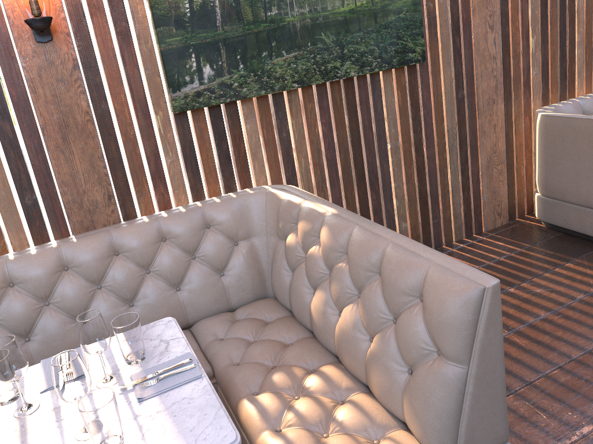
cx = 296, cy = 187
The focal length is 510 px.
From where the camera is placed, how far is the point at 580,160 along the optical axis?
3.37m

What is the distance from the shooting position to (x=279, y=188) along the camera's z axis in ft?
9.25

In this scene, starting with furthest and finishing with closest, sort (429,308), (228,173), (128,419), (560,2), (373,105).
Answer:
(560,2), (373,105), (228,173), (429,308), (128,419)

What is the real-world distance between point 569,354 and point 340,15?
2.14 meters

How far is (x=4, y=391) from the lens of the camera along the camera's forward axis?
160 centimetres

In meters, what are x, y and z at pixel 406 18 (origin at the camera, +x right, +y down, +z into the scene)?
(0.68, -1.05, 3.16)

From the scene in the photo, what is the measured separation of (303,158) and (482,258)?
1.44 m

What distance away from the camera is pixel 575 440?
197 cm

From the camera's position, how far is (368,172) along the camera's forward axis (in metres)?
3.35

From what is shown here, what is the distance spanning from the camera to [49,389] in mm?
1660

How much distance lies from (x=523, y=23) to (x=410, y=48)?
3.47 ft

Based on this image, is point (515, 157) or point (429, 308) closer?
point (429, 308)

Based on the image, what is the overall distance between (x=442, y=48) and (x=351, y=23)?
76cm

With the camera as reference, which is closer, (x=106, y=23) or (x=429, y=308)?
(x=429, y=308)

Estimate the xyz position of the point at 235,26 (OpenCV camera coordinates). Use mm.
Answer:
(-322, -855, 2724)

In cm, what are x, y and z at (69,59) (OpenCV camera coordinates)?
(-110, -62, 248)

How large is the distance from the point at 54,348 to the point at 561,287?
2759 mm

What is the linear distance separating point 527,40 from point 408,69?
1.07 meters

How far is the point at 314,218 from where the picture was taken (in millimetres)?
2375

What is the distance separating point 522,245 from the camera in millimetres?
3580

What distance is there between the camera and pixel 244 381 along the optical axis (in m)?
2.13

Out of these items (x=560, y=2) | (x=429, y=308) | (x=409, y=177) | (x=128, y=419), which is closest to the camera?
(x=128, y=419)

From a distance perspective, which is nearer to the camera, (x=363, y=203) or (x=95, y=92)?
(x=95, y=92)
